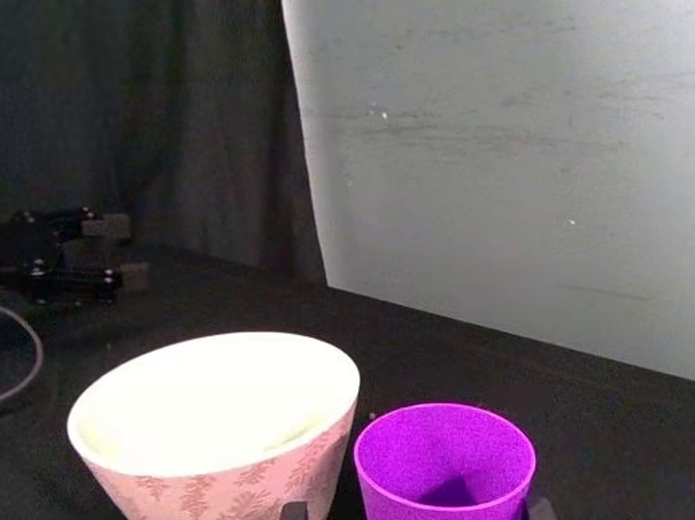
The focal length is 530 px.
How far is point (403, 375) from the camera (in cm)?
42.9
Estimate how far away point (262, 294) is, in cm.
61.1
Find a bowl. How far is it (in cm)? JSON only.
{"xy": [207, 442], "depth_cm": 30.9}
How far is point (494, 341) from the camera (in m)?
0.467
